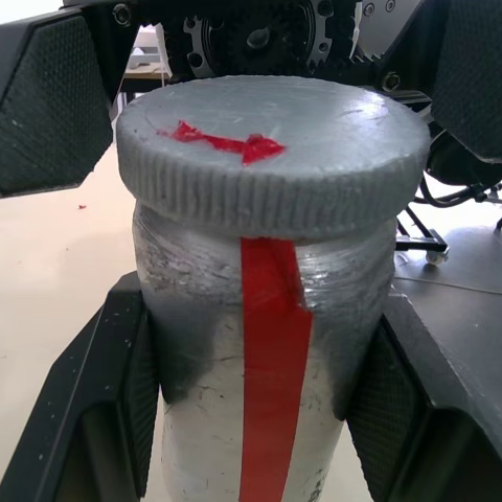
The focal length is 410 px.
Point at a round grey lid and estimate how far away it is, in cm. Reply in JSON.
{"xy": [366, 131], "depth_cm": 6.1}
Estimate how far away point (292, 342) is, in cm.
6.0
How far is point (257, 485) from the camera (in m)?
0.08
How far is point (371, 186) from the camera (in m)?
0.05
